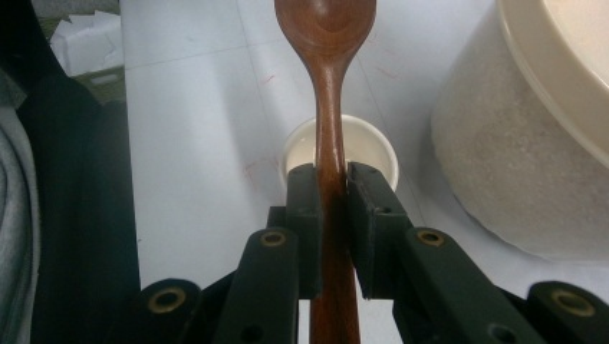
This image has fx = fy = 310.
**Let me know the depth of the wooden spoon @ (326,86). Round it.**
11 cm

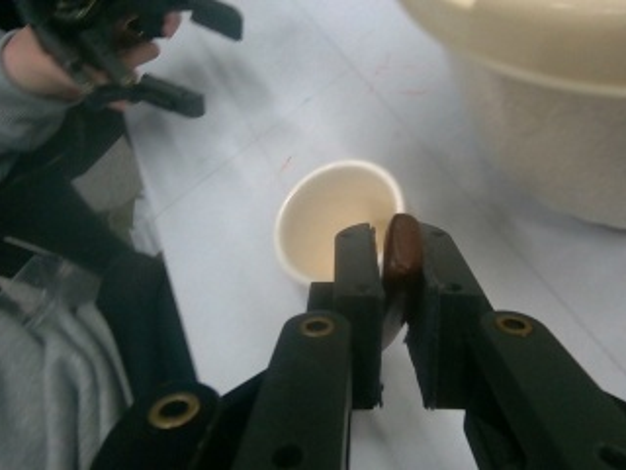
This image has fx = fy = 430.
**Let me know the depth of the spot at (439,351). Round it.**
8 cm

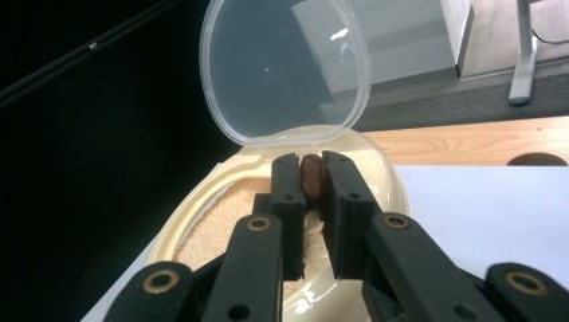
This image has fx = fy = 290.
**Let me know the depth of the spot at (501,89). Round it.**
136 cm

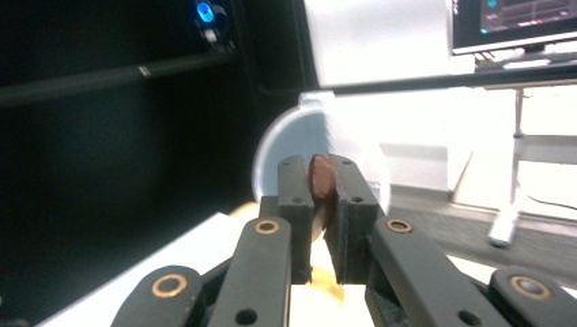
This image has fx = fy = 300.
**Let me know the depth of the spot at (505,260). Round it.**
126 cm

